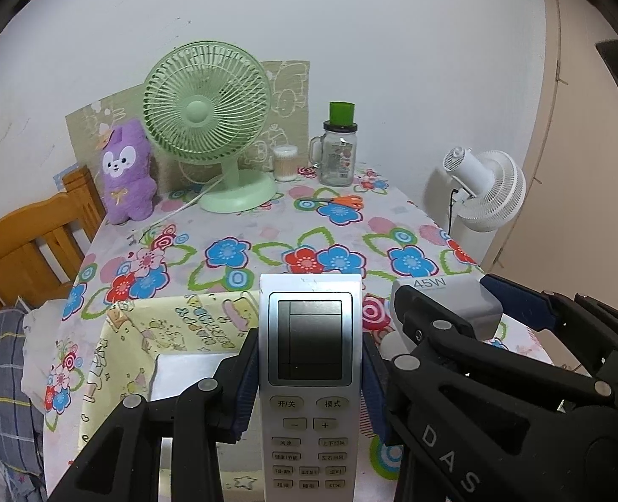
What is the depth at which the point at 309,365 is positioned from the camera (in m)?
0.097

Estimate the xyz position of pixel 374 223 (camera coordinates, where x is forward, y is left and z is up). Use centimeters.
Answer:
(46.0, -11.8, 5.1)

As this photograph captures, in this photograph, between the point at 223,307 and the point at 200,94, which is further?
the point at 200,94

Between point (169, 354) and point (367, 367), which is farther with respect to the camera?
point (169, 354)

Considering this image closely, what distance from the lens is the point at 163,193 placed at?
22.45 inches

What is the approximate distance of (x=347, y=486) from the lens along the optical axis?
0.244ft

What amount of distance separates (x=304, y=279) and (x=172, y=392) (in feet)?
0.731

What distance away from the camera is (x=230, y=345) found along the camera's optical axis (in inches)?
9.47

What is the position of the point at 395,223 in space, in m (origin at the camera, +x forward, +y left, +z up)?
(0.465, -0.160, 0.053)

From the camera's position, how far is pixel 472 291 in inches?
5.02

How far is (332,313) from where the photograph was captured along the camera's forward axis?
104mm

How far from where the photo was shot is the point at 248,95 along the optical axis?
0.324 metres

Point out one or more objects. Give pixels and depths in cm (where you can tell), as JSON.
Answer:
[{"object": "purple plush", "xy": [127, 172], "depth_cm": 42.2}, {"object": "green desk fan", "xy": [216, 130], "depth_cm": 34.6}, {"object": "charger", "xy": [449, 301]}, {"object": "white air-conditioner remote", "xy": [310, 389], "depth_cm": 9.3}, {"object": "yellow patterned storage box", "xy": [165, 337], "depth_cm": 22.3}, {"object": "cotton-swab tub", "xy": [284, 162], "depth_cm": 56.1}]

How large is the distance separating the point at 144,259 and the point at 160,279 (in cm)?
7.0

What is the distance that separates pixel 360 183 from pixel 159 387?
21.95 inches

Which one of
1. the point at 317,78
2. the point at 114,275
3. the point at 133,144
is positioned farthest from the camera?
the point at 317,78

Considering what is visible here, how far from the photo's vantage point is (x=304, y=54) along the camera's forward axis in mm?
476

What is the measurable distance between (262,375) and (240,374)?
0.021 m
